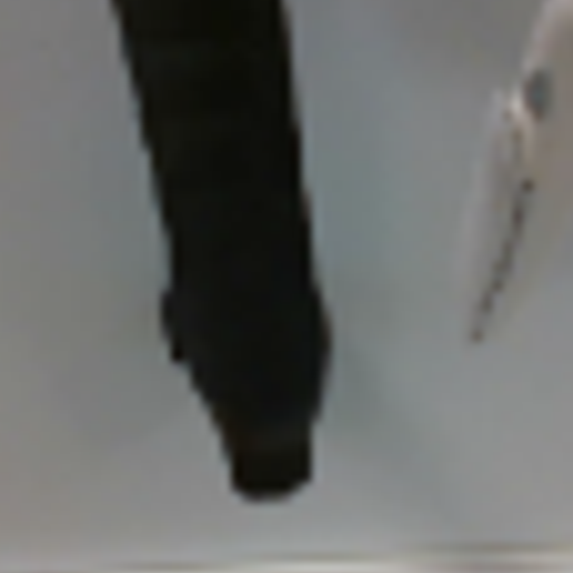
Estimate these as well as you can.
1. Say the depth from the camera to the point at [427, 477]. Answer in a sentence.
By my estimate, the point at [427, 477] is 33.4 cm from the camera.
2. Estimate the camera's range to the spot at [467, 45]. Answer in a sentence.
The spot at [467, 45] sits 25.9 cm from the camera.
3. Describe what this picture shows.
A blurry view of a long black object with a narrower end in front of a plain grey surface, with part of a pale object on the right.
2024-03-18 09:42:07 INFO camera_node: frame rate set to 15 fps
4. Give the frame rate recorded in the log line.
15 fps
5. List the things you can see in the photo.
A long dark object, a pale object, a grey surface
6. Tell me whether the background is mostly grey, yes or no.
Yes
